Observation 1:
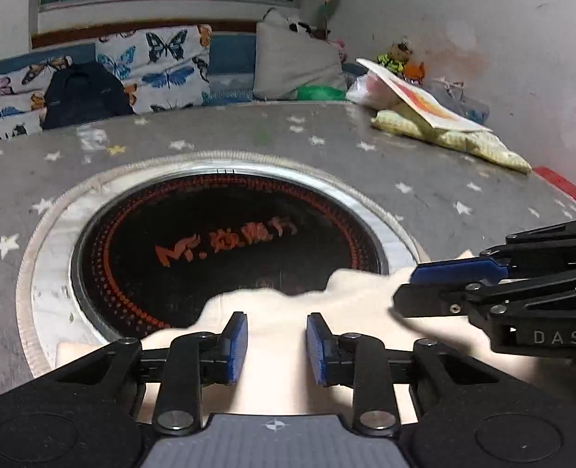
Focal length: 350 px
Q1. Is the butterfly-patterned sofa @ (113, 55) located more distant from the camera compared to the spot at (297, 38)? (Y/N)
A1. N.

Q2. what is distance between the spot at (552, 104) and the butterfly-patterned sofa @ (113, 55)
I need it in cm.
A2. 210.5 centimetres.

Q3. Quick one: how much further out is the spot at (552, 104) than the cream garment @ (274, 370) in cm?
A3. 103.9 centimetres.

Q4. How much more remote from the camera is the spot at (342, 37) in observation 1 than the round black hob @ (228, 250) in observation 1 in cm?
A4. 194.6 centimetres.

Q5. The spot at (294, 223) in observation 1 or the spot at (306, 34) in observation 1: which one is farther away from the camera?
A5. The spot at (306, 34) in observation 1.

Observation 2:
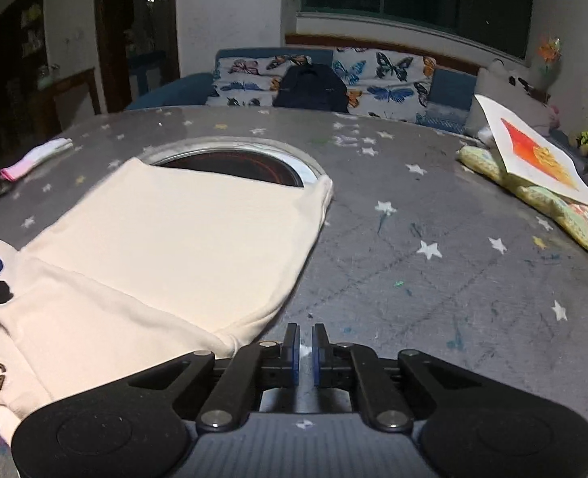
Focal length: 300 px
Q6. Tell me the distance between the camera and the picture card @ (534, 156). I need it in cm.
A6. 37.1 centimetres.

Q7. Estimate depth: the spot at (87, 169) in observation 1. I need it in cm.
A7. 32.2 centimetres.

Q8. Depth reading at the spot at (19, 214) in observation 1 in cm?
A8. 24.3 centimetres.

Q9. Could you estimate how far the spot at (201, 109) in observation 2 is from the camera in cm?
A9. 58.4 centimetres.

